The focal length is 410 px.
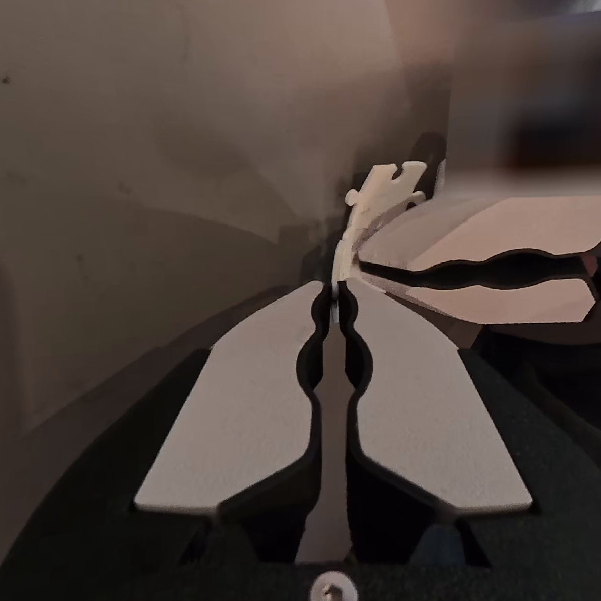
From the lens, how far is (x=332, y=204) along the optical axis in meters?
0.15

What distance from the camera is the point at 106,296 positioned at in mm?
104

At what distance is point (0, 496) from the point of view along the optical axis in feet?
0.34

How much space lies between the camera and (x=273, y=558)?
0.19m

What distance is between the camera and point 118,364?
0.11 meters

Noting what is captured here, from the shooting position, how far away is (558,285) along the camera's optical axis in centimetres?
14.1

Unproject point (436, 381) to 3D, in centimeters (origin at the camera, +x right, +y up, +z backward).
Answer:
(2.9, -1.7, -8.3)

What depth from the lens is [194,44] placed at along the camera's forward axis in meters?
0.10

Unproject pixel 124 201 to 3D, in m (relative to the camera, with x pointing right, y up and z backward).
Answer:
(-0.040, 0.023, -0.100)

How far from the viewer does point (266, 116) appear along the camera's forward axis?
0.12 meters

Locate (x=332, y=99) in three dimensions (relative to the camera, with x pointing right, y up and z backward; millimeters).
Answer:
(11, 63, -131)

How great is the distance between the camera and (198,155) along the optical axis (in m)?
0.11
